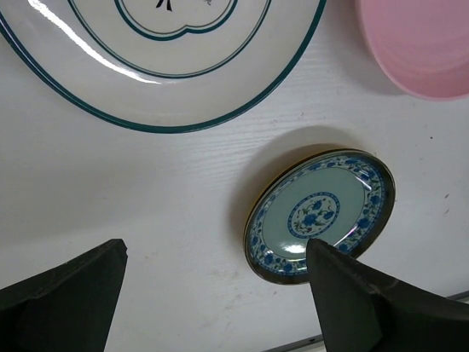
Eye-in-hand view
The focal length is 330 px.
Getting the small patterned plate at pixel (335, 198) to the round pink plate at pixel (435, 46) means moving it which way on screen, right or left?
Right
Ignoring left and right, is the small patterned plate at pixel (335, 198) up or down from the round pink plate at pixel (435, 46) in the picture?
Down
